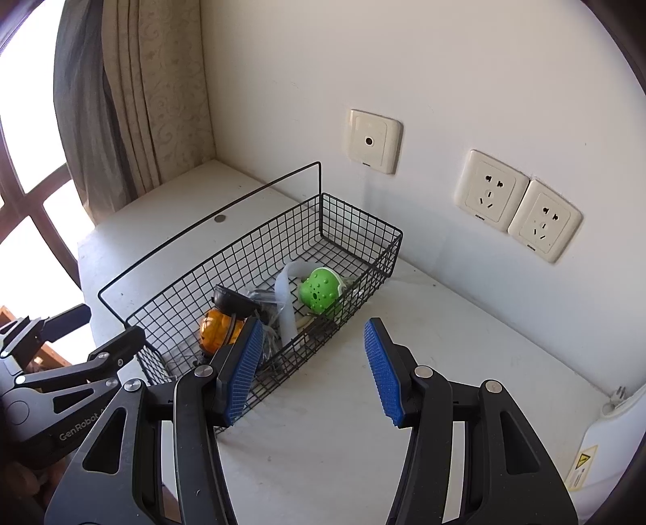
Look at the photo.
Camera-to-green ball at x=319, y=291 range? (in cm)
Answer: about 30 cm
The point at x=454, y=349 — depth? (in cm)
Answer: about 29 cm
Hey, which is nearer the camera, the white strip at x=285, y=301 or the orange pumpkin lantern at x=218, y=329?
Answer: the orange pumpkin lantern
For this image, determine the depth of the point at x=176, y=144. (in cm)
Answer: about 56 cm
